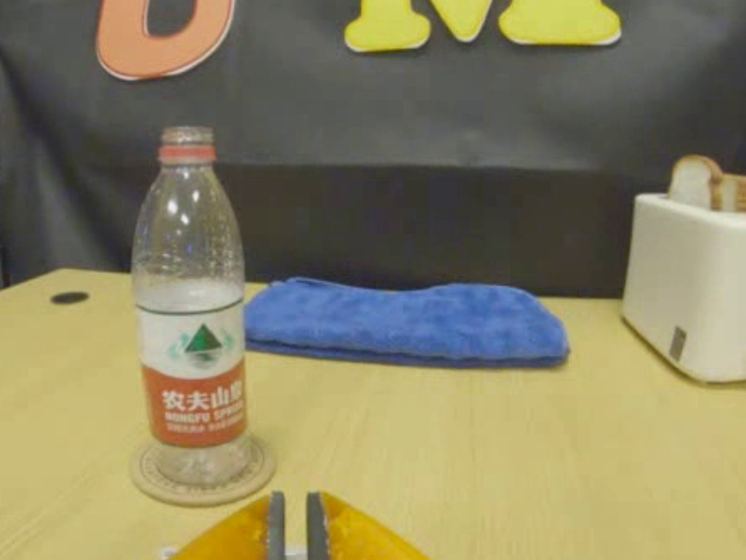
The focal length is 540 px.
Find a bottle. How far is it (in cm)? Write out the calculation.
Location: (203, 453)
Edge pixels: (138, 317), (242, 310)
Size in the image = sqrt((242 - 138)^2 + (317 - 310)^2) = 104 px
True size: about 5.6 cm
Depth = focal length * true size / size in the image = 540 * 5.6 / 104 = 29.1 cm
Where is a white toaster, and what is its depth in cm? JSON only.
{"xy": [716, 283], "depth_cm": 33.7}
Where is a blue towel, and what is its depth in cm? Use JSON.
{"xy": [455, 325], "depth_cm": 50.0}
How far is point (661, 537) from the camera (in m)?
0.198
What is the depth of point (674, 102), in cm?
48.4
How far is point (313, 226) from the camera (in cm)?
71.9
